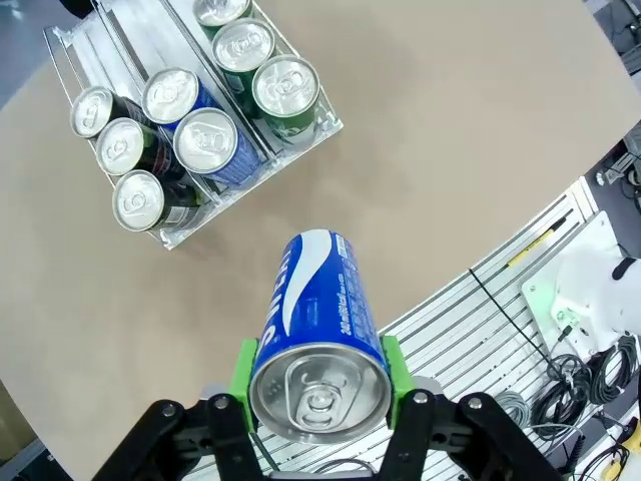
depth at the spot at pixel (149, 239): 40.3 cm
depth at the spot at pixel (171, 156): 33.4 cm
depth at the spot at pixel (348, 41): 39.3 cm
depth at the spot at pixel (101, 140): 27.3 cm
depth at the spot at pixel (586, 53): 39.8 cm
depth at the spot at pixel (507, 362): 56.2 cm
